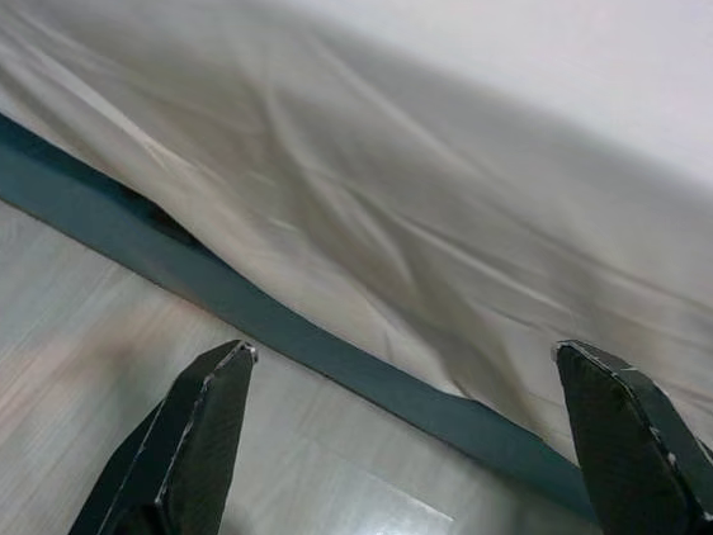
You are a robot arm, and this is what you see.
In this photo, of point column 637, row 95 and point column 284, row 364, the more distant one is point column 284, row 364.
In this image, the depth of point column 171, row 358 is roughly 56.4 cm.
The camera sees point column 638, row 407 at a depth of 7.8 cm.
